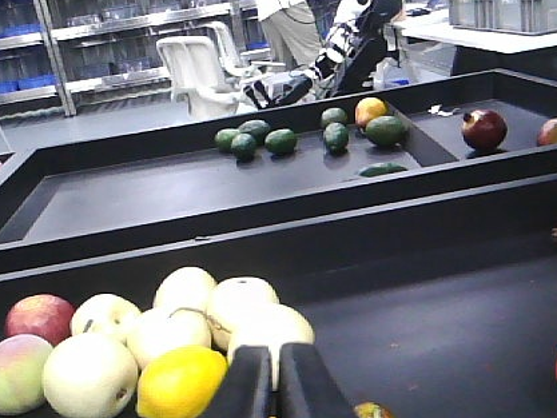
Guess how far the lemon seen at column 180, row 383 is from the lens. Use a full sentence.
Looking through the camera, the lemon seen at column 180, row 383 is about 23.1 inches away.
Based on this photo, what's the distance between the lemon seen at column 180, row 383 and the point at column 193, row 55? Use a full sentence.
In the real scene, the lemon seen at column 180, row 383 and the point at column 193, row 55 are separated by 106.5 inches, point to point.
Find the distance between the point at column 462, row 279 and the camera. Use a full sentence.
From the lens, the point at column 462, row 279 is about 31.4 inches away.
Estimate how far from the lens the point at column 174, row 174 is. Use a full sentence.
The image puts the point at column 174, row 174 at a depth of 57.4 inches.
